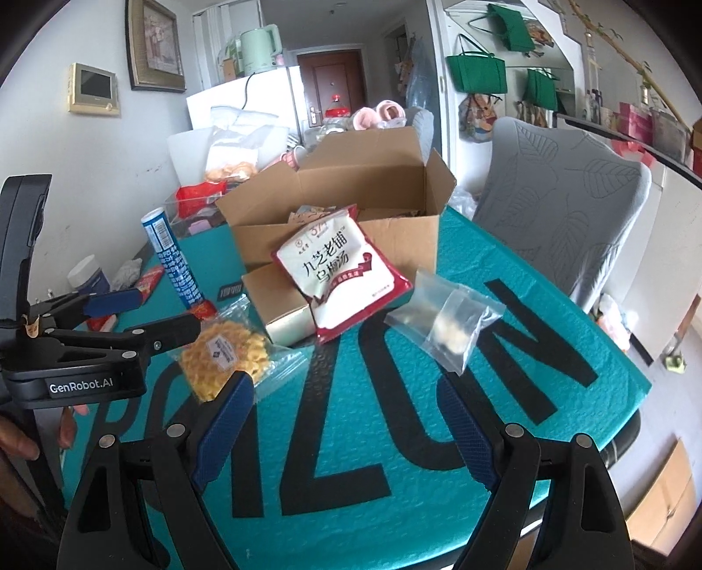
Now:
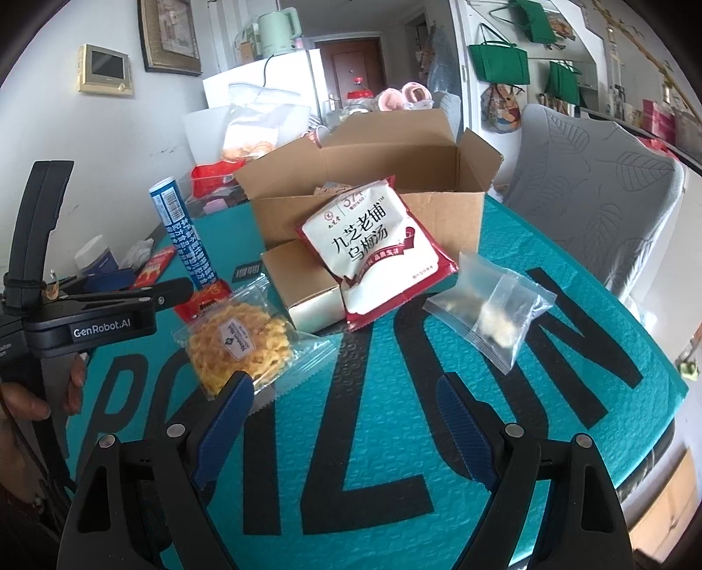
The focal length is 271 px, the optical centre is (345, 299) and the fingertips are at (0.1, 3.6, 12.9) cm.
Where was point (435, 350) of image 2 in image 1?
[394, 358]
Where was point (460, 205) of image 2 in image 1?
[416, 228]
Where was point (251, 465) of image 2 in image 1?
[238, 459]
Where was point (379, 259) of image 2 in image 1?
[342, 281]
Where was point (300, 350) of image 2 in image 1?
[277, 360]
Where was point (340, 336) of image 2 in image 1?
[311, 348]
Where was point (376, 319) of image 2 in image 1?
[342, 332]
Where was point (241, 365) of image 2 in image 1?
[229, 373]
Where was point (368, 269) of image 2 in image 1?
[333, 290]
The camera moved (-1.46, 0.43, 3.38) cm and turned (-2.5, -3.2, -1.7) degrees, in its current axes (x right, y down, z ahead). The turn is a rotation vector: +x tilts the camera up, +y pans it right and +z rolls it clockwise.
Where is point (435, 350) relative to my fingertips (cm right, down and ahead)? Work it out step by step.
Same point in image 1: (394, 358)
Lens distortion: too large to triangulate
Estimated depth ≈ 19.5 cm
Right of the camera ≈ 6.8 cm
Down from the camera ≈ 3.9 cm
From the fingertips = (right, down, depth) − fingertips = (6.8, 3.9, 19.5) − (0.1, 3.6, 12.9) = (6.7, 0.3, 6.6) cm
Between the fingers? no
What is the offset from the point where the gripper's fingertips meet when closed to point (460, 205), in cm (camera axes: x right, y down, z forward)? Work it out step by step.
Same point in image 1: (416, 228)
Lens distortion: too large to triangulate
Estimated depth ≈ 20.8 cm
Right of the camera ≈ 9.9 cm
Down from the camera ≈ -8.1 cm
From the fingertips = (right, down, depth) − fingertips = (9.9, -8.1, 20.8) − (0.1, 3.6, 12.9) = (9.8, -11.7, 7.9) cm
Between the fingers? no
